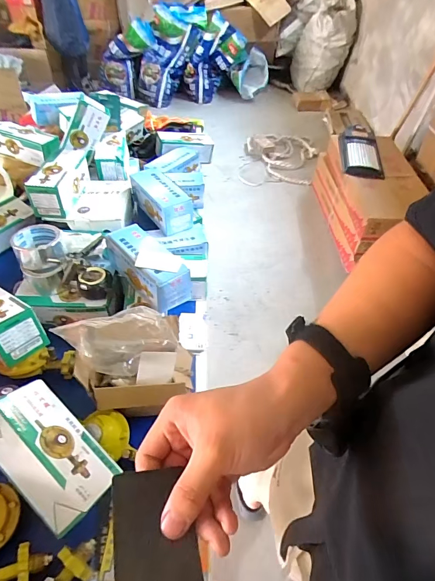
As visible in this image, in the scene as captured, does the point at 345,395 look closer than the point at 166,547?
No

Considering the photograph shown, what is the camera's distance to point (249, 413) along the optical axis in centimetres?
26.3

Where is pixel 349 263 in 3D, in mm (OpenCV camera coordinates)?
(770, -155, 2128)

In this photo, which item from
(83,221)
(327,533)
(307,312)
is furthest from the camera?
(307,312)

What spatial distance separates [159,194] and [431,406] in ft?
2.34

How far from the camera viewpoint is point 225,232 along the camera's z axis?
2.18 meters

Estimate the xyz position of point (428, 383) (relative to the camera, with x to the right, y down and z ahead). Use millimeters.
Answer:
(143, 63, 248)

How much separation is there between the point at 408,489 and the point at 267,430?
0.322 feet

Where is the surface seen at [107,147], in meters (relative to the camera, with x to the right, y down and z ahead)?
(-0.287, -0.373, 0.957)

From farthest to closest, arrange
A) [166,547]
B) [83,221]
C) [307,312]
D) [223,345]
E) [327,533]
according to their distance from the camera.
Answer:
[307,312] → [223,345] → [83,221] → [327,533] → [166,547]

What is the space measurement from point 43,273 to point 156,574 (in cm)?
56.8

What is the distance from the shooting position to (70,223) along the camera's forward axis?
82.5cm

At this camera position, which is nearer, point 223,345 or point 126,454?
point 126,454

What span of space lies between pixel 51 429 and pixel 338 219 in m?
2.00

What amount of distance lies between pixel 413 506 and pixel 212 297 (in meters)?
1.66

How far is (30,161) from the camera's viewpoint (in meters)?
1.05

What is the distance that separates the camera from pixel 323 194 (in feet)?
8.05

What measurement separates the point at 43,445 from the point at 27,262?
1.216 feet

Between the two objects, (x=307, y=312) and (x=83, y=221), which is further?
(x=307, y=312)

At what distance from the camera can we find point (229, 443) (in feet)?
0.81

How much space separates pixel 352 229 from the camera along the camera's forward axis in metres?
1.99

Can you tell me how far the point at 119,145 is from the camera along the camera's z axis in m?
0.97

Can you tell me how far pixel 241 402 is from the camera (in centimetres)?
27.1
